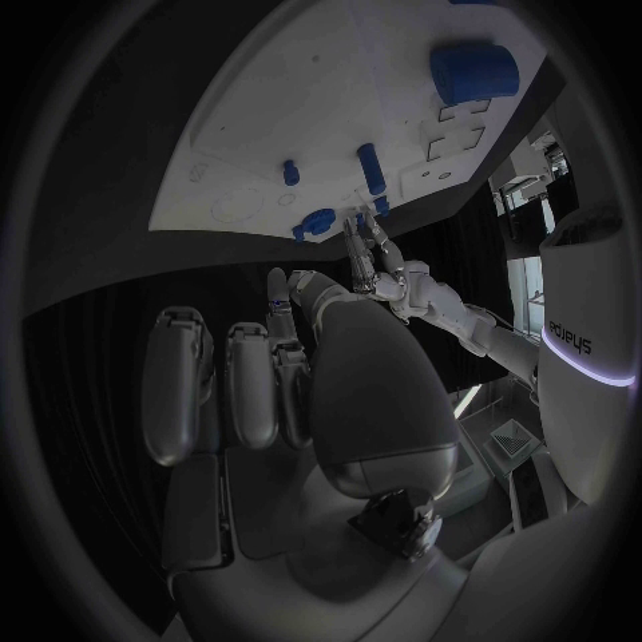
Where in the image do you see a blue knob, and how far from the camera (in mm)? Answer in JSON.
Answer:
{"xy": [316, 222], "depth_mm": 282}

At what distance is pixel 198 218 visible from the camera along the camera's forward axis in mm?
164

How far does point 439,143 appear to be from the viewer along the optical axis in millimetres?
123

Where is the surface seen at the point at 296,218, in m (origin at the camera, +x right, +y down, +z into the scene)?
(-0.031, -0.131, 0.273)

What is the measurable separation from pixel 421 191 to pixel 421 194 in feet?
0.058

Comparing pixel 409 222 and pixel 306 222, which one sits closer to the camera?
pixel 306 222

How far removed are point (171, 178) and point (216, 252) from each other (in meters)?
0.182

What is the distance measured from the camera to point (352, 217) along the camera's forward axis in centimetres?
34.3

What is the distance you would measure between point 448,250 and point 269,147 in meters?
1.512

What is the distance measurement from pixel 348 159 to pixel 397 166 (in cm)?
9.9

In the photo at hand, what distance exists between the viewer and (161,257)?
190 millimetres

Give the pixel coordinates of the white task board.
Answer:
(282, 109)

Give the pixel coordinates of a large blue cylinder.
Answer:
(472, 70)

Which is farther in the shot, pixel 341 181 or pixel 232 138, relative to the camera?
pixel 341 181

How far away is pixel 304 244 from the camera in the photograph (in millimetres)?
430

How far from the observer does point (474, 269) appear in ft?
3.485

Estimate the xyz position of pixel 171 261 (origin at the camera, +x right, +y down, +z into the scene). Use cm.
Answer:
(-22.0, -7.2, 21.8)

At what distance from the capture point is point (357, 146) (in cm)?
13.1

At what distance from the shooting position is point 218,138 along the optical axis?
0.080m

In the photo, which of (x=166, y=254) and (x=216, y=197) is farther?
(x=166, y=254)
